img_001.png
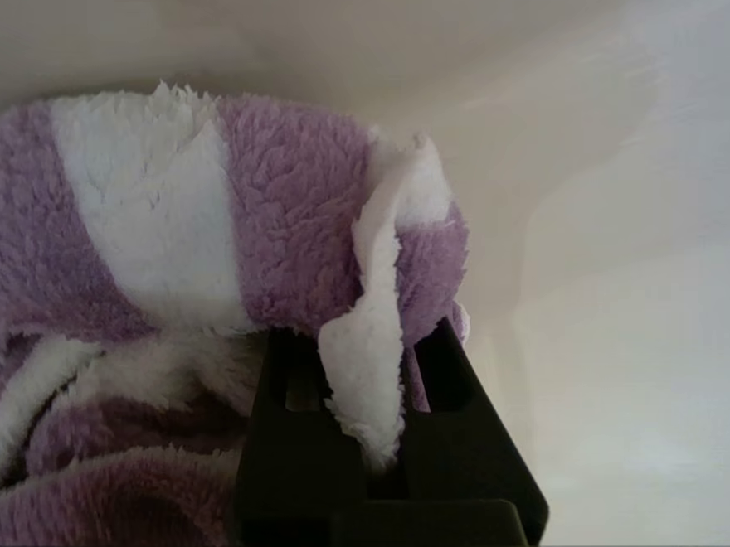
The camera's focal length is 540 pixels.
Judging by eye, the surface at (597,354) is 0.213 meters from the camera.
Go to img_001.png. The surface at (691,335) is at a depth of 0.216 meters.
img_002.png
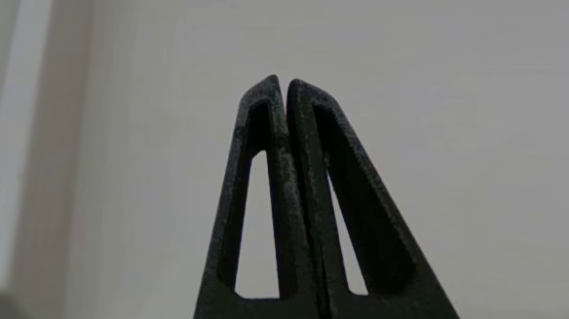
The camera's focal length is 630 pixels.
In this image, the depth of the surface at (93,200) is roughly 0.280 meters.
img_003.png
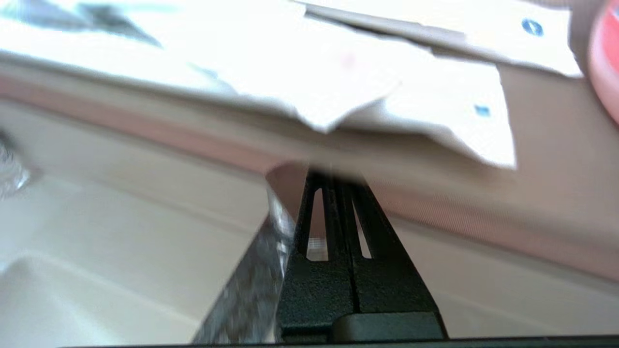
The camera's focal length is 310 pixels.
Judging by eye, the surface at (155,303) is 0.292 meters from the camera.
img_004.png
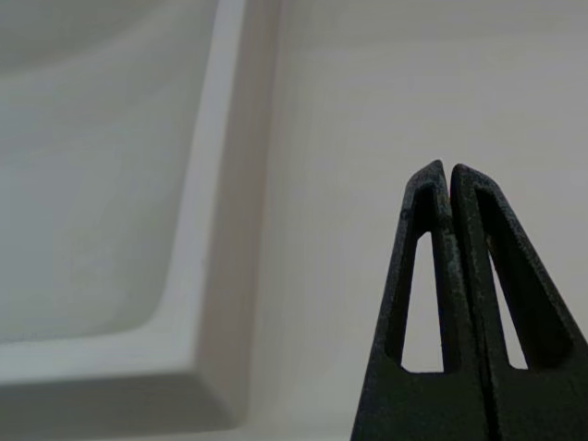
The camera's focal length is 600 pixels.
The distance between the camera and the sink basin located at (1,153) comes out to 0.443 meters.
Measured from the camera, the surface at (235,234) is 0.272 meters away.
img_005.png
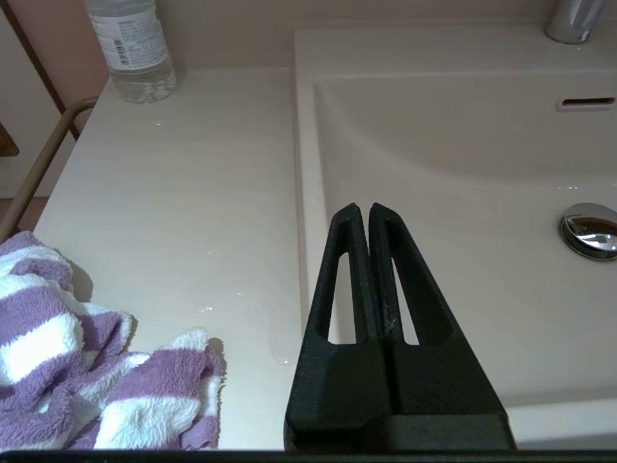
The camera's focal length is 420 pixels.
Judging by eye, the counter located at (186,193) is 0.367 meters from the camera.
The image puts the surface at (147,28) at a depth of 0.410 meters.
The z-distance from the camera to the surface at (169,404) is 0.222 meters.
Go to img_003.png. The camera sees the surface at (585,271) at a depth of 0.233 meters.
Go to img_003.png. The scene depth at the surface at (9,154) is 0.441 meters.
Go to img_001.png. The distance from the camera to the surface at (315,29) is 0.135 meters.
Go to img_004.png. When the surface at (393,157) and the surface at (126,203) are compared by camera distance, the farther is the surface at (126,203).
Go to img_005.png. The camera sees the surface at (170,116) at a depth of 0.443 meters.
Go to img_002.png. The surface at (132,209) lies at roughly 0.279 meters from the camera.
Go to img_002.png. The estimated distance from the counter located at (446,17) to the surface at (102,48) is 0.193 meters.
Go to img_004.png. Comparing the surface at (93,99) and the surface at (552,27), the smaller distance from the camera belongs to the surface at (552,27).
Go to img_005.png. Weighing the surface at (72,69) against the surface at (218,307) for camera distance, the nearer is the surface at (218,307).
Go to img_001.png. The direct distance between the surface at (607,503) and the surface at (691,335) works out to 0.074 meters.
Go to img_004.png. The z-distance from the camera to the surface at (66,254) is 0.365 meters.
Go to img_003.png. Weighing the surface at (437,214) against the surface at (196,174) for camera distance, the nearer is the surface at (437,214).
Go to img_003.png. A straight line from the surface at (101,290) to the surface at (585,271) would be 0.423 meters long.
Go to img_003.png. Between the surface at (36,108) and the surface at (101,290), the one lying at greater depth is the surface at (36,108).
